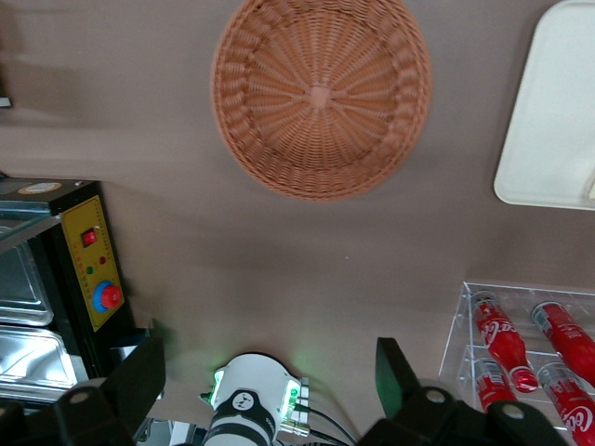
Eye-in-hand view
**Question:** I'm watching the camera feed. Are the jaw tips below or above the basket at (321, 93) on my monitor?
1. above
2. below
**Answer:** 2

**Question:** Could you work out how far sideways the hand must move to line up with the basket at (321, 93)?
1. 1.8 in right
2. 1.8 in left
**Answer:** 1

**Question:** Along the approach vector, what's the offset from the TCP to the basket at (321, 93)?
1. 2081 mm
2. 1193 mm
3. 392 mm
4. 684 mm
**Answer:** 3

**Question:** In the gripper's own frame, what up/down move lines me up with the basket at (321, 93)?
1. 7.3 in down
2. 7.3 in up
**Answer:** 2

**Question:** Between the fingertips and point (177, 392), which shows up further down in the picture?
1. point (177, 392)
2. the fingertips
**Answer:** 1

